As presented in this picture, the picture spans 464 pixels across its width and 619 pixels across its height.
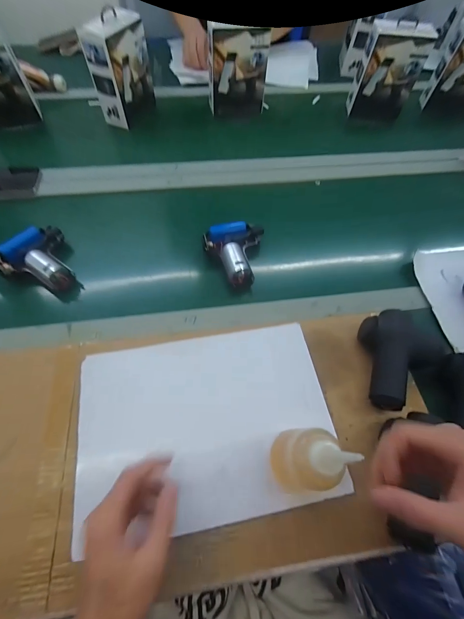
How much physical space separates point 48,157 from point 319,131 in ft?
2.546

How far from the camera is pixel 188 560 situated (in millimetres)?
311

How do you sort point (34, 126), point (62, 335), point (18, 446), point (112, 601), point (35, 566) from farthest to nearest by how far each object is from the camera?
point (34, 126)
point (62, 335)
point (18, 446)
point (35, 566)
point (112, 601)

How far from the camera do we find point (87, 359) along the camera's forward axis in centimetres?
40.8

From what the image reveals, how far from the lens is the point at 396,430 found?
0.812ft

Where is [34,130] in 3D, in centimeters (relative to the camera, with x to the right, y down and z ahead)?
(-50.3, -45.6, 72.7)

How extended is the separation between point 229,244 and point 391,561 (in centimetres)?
48.4

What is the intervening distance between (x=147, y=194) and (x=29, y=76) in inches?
15.17

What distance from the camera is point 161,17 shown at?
3.566 feet

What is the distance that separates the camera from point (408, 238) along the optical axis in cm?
74.1

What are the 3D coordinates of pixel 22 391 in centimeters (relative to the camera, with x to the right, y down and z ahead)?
(-28.1, 11.0, 38.3)

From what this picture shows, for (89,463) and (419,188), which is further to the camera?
(419,188)

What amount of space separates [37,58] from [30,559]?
47.52 inches

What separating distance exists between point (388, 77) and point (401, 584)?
3.198 feet

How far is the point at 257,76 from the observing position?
69.6 centimetres

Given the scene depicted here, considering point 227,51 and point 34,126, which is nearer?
point 227,51

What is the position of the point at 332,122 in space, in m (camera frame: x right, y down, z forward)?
(0.290, -0.539, 0.823)

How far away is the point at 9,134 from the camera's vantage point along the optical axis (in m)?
0.717

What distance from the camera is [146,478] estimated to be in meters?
0.287

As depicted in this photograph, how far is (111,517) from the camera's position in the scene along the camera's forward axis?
25.7 cm

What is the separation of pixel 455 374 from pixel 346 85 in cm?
81.3

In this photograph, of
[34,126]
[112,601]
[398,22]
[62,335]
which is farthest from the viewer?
[34,126]
